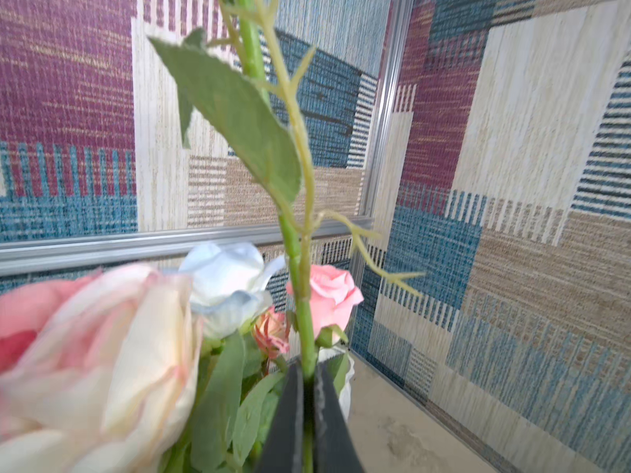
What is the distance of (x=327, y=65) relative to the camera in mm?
539

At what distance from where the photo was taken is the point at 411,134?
0.648 metres

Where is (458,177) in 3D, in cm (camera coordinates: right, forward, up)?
(31.3, 58.0, 12.3)

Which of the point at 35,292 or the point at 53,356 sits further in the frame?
the point at 35,292

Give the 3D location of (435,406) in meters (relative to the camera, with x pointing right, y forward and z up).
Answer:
(0.309, 0.691, -0.407)

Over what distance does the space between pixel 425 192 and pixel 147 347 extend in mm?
652

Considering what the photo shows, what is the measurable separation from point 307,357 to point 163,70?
431 millimetres

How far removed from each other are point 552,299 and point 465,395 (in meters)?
0.291

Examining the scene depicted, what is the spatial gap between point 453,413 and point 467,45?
30.73 inches

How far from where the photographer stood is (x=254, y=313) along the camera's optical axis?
150mm

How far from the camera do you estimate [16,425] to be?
0.078 meters

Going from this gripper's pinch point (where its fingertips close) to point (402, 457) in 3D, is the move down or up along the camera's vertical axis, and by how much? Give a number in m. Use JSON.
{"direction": "down", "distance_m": 0.371}

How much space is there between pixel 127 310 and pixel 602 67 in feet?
2.136

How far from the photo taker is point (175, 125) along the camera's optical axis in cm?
39.7

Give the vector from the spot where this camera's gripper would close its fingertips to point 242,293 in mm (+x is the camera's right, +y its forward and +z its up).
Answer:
(-38, 42, 20)

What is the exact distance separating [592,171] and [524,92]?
16.9 cm

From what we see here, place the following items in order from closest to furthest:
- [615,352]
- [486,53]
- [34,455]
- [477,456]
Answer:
1. [34,455]
2. [615,352]
3. [486,53]
4. [477,456]

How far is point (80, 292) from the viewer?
0.342ft

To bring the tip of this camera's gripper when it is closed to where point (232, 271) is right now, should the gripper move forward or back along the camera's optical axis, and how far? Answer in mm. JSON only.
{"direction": "forward", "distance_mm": 43}

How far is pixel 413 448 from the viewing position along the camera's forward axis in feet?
1.867

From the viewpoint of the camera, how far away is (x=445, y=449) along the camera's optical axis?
1.885ft

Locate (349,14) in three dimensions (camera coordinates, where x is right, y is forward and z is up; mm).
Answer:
(70, 537, 430)

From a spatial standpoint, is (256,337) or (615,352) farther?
(615,352)

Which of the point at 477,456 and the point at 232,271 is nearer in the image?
the point at 232,271

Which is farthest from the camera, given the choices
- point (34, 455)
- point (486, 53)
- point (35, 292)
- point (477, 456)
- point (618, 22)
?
point (477, 456)

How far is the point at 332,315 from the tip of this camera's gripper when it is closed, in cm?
10.2

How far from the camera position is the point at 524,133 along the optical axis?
1.588 ft
